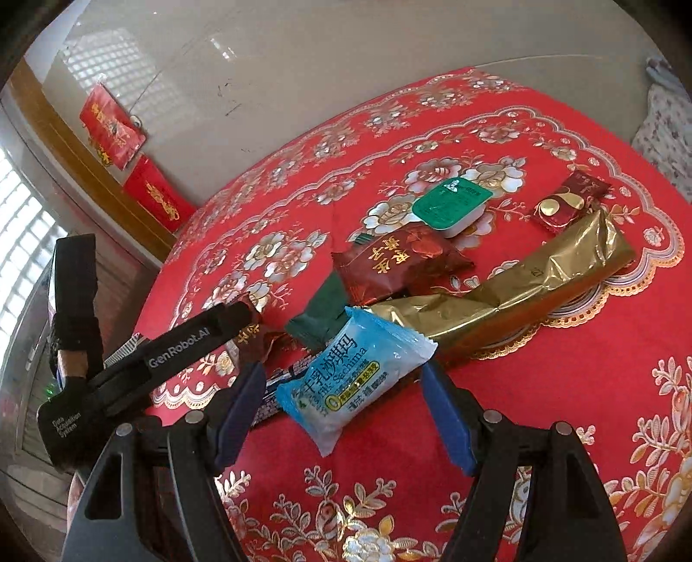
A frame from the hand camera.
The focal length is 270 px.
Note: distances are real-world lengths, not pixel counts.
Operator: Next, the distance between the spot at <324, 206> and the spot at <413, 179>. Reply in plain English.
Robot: The spot at <324, 206> and the spot at <413, 179> are 10.3 cm apart.
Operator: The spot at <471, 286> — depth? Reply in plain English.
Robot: From the lens, the spot at <471, 286> is about 14.6 cm away.
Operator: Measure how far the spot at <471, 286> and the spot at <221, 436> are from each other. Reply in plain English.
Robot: Between the spot at <471, 286> and the spot at <221, 436>, the distance is 14.6 cm.
